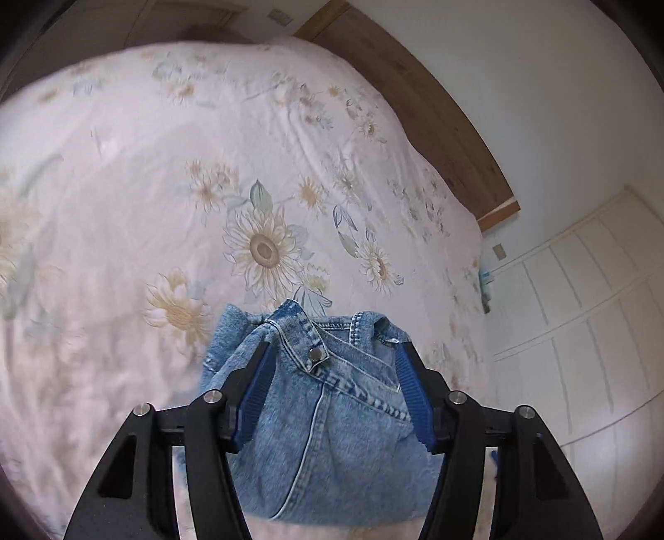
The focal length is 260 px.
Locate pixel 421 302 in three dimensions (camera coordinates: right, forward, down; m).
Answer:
(0.224, 0.639, 0.060)

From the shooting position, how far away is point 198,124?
341 mm

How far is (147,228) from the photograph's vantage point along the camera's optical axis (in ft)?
0.759

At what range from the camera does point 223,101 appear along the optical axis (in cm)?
41.2

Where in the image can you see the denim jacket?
[332,428]

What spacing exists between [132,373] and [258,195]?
31.6cm

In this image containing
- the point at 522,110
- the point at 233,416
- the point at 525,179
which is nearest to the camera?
the point at 233,416

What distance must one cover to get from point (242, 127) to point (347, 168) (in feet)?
1.073

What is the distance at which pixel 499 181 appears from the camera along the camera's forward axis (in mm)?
1380

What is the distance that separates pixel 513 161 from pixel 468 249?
78.5 centimetres

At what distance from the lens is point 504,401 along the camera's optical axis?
1.272 meters

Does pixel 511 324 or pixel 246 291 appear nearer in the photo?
pixel 246 291

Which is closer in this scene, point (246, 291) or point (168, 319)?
point (168, 319)

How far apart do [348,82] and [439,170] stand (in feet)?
2.704

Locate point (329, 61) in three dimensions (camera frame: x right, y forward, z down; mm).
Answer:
(-26, 849, -990)

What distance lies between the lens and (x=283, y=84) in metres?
0.632

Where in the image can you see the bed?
(125,175)

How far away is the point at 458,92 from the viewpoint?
1.062 metres

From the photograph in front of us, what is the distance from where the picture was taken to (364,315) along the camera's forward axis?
402 millimetres
